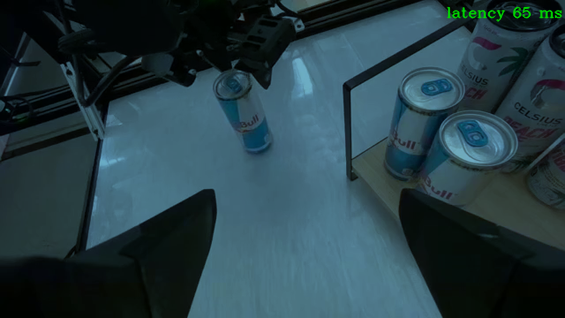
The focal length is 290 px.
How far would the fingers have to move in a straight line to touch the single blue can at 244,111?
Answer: Estimated at 285 mm.
